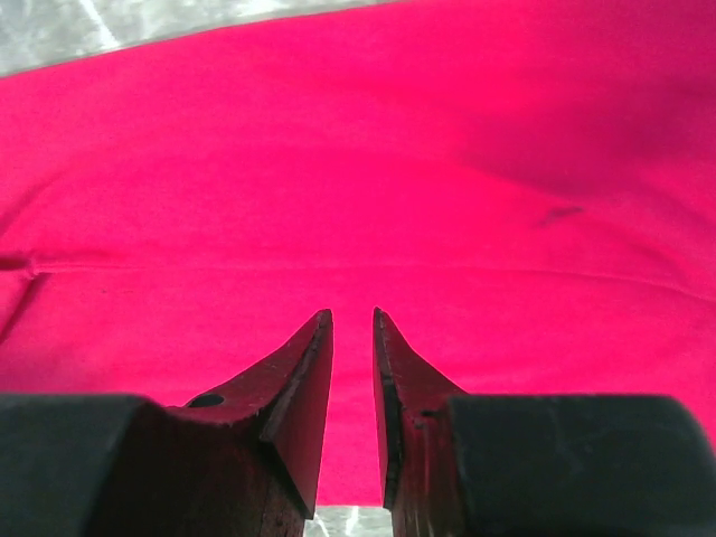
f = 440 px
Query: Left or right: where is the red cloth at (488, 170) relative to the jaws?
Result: right
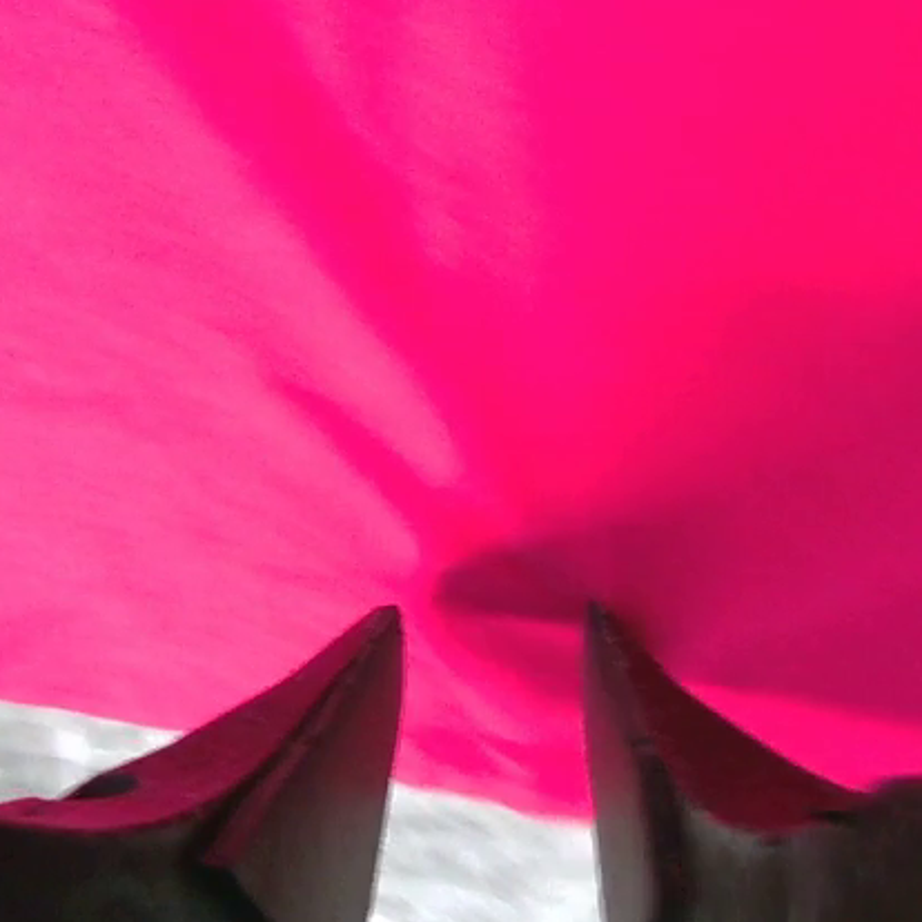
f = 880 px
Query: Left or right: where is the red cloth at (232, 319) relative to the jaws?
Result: left
